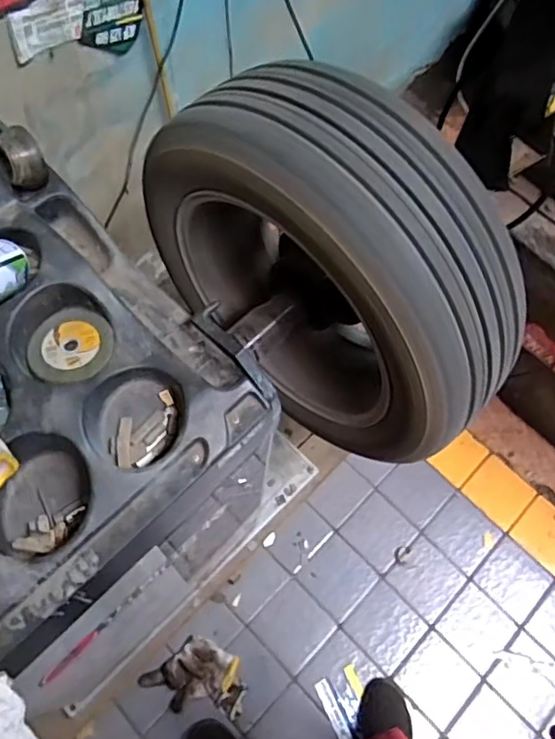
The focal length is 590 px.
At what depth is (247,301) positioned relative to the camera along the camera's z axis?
1.092 m

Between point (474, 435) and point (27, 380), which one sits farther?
point (474, 435)

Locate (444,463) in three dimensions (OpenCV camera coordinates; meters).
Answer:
(0.445, 0.251, 1.571)

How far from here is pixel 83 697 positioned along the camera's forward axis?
4.017 feet

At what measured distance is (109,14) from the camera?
104.9cm

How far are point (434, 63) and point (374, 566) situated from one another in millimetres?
1889

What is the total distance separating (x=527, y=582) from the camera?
1.458 meters

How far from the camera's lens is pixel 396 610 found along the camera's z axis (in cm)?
144.1

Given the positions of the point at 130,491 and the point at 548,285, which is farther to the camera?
the point at 548,285

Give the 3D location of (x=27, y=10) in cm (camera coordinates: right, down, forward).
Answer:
(-39.6, -57.1, 93.7)

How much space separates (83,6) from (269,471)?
0.991m

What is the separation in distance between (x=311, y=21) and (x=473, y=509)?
1348 millimetres

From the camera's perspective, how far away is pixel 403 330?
658 millimetres

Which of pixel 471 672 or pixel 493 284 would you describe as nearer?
pixel 493 284

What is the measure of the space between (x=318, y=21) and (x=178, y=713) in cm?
173.2

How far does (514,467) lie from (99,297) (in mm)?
1309

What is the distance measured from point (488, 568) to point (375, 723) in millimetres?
454

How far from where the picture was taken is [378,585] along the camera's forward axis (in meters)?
1.451

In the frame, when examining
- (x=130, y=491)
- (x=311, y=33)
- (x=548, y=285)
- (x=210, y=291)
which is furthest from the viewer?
(x=311, y=33)

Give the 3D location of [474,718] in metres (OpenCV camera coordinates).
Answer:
(0.448, 0.792, 1.340)

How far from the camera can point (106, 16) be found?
3.433 feet

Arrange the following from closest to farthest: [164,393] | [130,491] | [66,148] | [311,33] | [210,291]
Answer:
[130,491]
[164,393]
[210,291]
[66,148]
[311,33]

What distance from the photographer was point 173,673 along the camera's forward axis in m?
1.316
